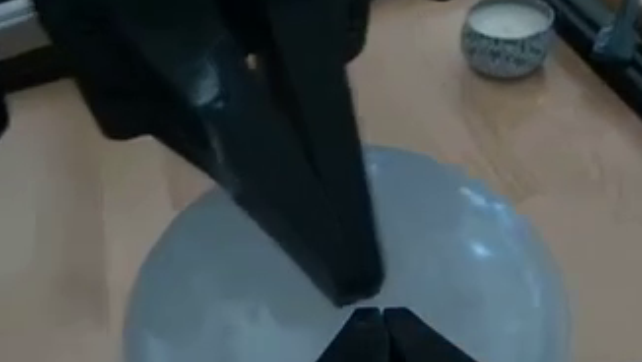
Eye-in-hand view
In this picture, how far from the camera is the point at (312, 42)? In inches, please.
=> 4.8 in
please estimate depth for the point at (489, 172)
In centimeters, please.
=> 38.5 cm
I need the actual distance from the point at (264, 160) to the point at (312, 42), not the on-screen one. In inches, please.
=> 1.0 in
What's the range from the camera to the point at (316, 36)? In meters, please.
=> 0.124 m
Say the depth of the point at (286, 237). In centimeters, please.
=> 12.0 cm
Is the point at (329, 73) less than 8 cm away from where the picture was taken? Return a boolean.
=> false
